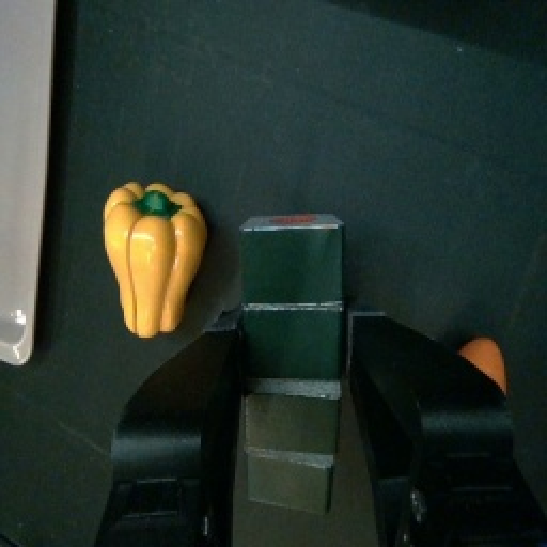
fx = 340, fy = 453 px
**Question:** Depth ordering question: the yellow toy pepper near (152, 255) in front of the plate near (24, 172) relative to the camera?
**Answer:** yes

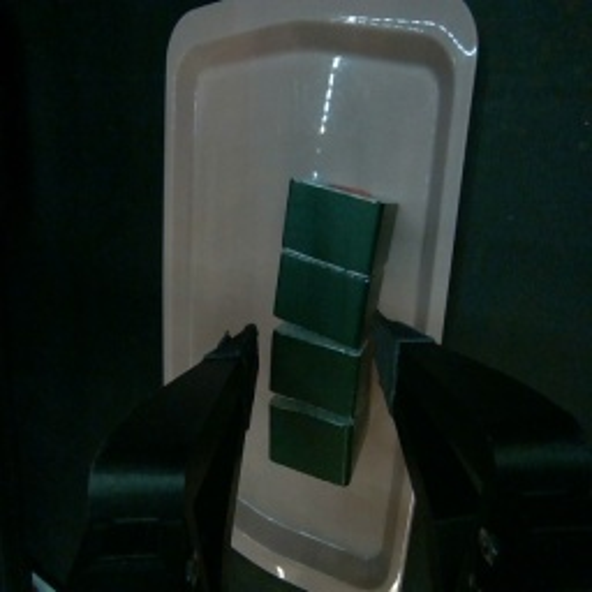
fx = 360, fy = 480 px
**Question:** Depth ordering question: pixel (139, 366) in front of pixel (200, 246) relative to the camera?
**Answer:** no

